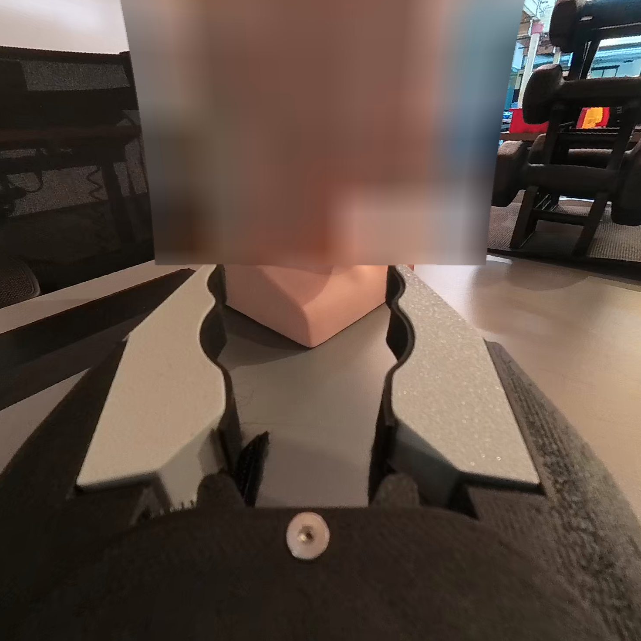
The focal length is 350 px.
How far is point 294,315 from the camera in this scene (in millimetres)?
274

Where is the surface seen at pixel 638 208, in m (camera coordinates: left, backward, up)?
(-0.337, -0.375, 0.122)

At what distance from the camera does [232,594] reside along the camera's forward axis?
0.154 feet

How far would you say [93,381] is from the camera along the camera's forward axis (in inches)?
3.10

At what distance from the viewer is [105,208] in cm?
73.4

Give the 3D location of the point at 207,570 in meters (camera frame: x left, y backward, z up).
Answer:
(0.015, -0.049, -0.033)

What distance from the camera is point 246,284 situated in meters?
0.297

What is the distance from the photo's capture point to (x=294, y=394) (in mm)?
244

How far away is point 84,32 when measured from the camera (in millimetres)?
3316

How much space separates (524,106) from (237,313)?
0.437 metres

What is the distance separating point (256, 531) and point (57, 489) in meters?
0.036

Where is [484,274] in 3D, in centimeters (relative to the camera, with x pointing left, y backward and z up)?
(-18.8, -40.7, 5.6)

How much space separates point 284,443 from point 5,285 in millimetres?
413

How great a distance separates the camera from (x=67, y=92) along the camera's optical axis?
2.157ft

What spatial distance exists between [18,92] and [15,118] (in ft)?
0.159

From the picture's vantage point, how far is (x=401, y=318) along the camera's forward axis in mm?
103
